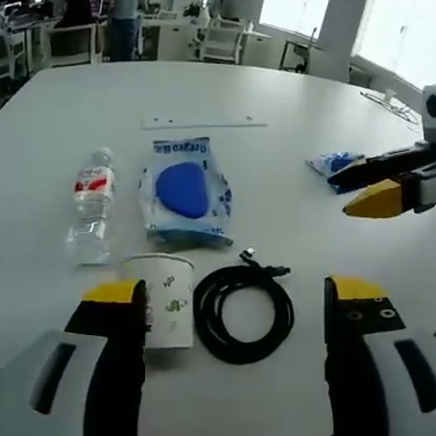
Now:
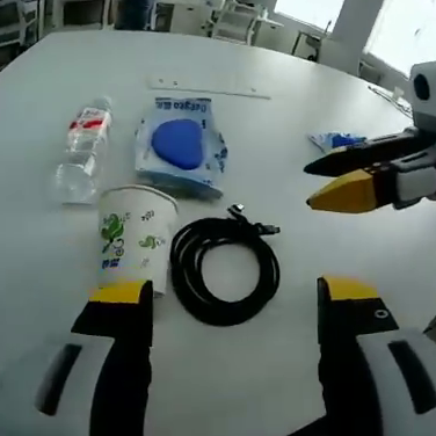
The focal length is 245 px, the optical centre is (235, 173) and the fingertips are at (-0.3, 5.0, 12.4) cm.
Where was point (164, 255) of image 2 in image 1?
[188, 314]
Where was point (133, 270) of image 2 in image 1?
[165, 335]
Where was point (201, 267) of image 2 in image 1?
[221, 313]
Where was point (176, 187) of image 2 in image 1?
[187, 239]
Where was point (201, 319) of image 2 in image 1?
[223, 359]
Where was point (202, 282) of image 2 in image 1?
[223, 327]
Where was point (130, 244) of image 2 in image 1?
[157, 310]
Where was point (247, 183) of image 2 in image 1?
[255, 224]
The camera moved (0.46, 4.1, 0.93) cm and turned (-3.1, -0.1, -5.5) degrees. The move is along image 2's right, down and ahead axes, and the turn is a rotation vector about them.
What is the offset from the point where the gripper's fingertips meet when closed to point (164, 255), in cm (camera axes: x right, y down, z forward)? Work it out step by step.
Same point in image 1: (188, 314)
Lens distortion: too large to triangulate
Depth by eye ≈ 17.4 cm
Right of the camera ≈ -5.4 cm
Down from the camera ≈ 6.3 cm
From the fingertips = (right, down, depth) - fingertips = (-5.4, 6.3, 17.4) - (-0.3, 5.0, 12.4) = (-5.1, 1.3, 5.0) cm
Between the fingers? no
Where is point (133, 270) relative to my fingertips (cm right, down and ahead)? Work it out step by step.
Same point in image 1: (165, 335)
Lens distortion: too large to triangulate
Depth by eye ≈ 14.8 cm
Right of the camera ≈ -6.9 cm
Down from the camera ≈ 6.7 cm
From the fingertips = (right, down, depth) - fingertips = (-6.9, 6.7, 14.8) - (-0.3, 5.0, 12.4) = (-6.6, 1.7, 2.4) cm
Between the fingers? no
